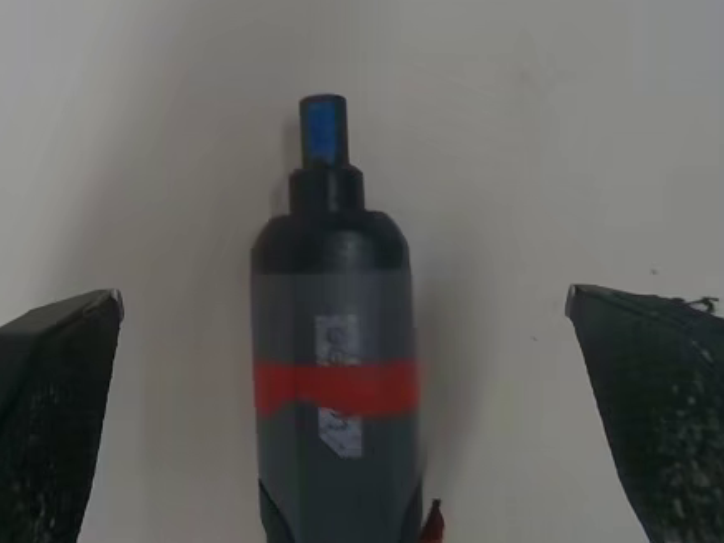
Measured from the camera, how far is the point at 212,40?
148mm

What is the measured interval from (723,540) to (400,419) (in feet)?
0.211

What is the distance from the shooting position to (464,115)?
15.2 cm

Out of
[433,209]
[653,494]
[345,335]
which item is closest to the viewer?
[653,494]

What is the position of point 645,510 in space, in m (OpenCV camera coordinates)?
(0.035, 0.030, 0.087)

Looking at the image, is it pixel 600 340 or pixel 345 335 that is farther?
pixel 345 335

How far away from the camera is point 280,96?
14.9cm

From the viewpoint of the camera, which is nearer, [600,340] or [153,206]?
[600,340]

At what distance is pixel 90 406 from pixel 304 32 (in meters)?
0.101

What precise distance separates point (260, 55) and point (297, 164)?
0.027 m

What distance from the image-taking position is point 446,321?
149 mm

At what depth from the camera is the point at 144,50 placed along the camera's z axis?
0.147 meters

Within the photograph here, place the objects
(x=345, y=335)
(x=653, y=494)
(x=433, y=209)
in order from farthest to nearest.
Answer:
(x=433, y=209) → (x=345, y=335) → (x=653, y=494)

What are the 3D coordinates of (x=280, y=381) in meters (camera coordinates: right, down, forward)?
(-0.016, 0.022, 0.129)

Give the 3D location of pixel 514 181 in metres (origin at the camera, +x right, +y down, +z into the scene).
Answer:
(0.034, -0.020, 0.152)

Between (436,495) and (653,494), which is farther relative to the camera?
(436,495)

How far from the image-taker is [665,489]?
82 millimetres

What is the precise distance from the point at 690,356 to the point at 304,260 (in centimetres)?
7.1

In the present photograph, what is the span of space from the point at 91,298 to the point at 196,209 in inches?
2.30

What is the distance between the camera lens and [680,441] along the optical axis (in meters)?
0.079

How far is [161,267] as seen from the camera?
145 mm

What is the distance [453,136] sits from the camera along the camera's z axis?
0.498ft
